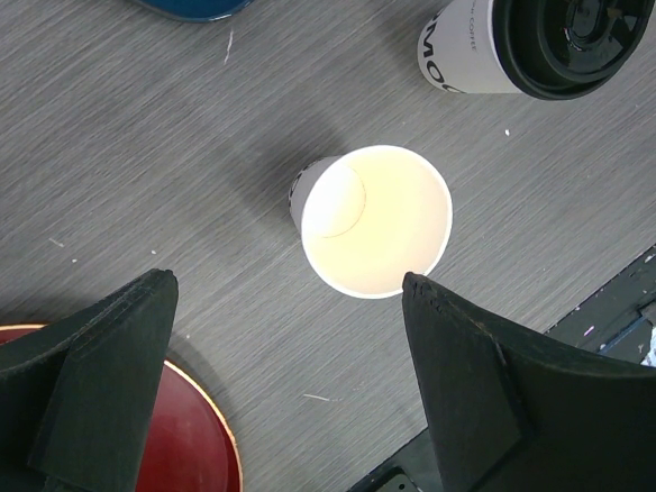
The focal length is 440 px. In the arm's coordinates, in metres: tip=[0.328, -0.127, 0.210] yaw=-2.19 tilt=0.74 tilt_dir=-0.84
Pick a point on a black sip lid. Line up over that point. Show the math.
Black sip lid: pixel (577, 20)
Spot straight below the gripper: (240, 210)
Offset right in the picture ~ 0.157 m
Offset up in the picture ~ 0.108 m
Picture right, in the arm's axes = (cos(yaw), sin(yaw)) = (cos(-2.19), sin(-2.19)) = (-0.580, -0.814)
Picture up, in the arm's axes = (-sin(yaw), cos(yaw)) = (0.814, -0.580)
Move = offset right * picture right + offset up * picture up = 0.157 * (-0.580, -0.814) + 0.108 * (0.814, -0.580) = (-0.003, -0.190) m
Target = tip + move = (0.328, -0.127) + (-0.003, -0.190) = (0.325, -0.317) m
Distance to move = sqrt((-0.003)**2 + (-0.190)**2) = 0.190 m
Lined up already (within 0.02 m)? 0.190 >= 0.02, so no
